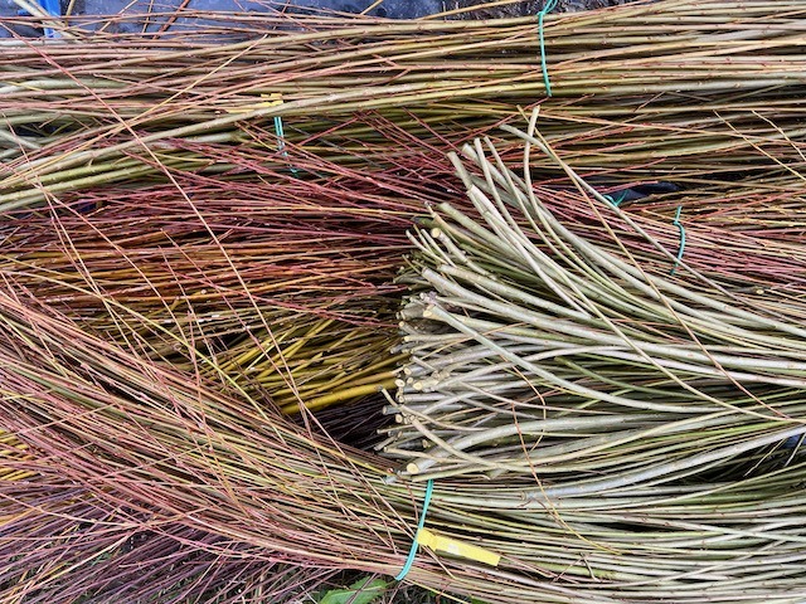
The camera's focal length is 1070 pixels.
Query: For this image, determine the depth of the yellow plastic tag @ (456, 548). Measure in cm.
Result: Approx. 138.2cm.
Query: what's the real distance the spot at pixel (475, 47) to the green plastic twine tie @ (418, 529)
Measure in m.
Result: Approx. 0.653m.
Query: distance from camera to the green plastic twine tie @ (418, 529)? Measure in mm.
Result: Approx. 1399mm.
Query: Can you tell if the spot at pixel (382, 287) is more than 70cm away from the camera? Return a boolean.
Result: True
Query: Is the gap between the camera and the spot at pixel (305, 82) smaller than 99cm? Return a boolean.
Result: False
